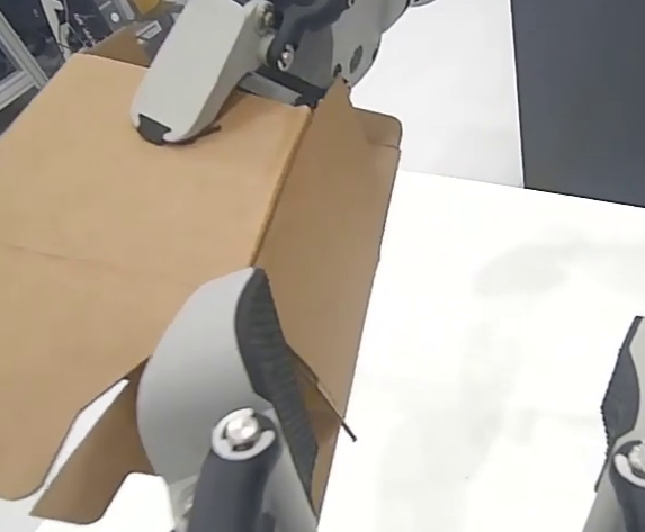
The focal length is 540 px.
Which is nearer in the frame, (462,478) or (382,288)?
(462,478)

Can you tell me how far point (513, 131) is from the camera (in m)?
1.880

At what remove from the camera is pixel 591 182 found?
1.213m

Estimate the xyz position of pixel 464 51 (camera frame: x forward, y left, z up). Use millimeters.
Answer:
(2372, -614, 944)

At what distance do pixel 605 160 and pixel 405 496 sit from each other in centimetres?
102.2

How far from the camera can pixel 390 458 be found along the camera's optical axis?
45.0 centimetres

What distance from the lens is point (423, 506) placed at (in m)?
0.408

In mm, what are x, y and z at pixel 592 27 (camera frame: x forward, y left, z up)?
(984, -508, 463)

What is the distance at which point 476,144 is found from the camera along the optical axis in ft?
6.208

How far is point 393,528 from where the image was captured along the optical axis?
0.407 metres

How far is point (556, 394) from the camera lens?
1.408 ft

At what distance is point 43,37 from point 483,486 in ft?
11.434

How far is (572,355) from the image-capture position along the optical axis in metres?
0.447

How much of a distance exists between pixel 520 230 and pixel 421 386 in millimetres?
216

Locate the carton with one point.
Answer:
(116, 210)

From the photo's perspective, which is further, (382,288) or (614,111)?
(614,111)

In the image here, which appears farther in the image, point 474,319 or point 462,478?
point 474,319

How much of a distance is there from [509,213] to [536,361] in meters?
0.203
